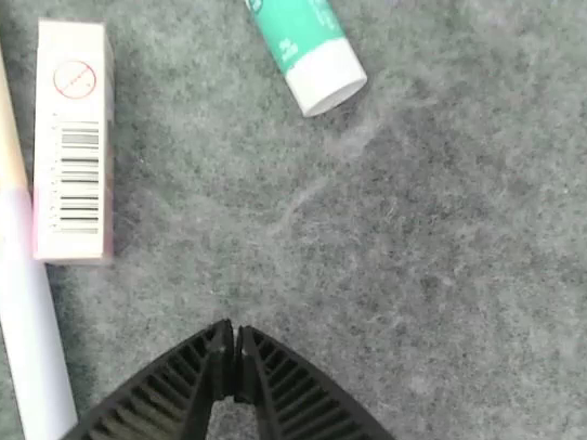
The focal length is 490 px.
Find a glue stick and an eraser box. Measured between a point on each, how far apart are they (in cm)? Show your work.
Glue stick: pixel (308, 44), depth ≈ 14.6 cm
Eraser box: pixel (75, 140), depth ≈ 13.8 cm
Offset across the image ≈ 7.2 cm
Depth offset = 14.6 - 13.8 = 0.8 cm
Straight-line distance = √(offset across the image² + depth offset²) = √(7.2² + 0.8²) = 7.2 cm
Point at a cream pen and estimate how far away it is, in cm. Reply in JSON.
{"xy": [4, 227], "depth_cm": 13.3}
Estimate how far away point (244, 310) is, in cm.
15.5
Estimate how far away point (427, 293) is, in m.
0.164
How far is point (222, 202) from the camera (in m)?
0.156
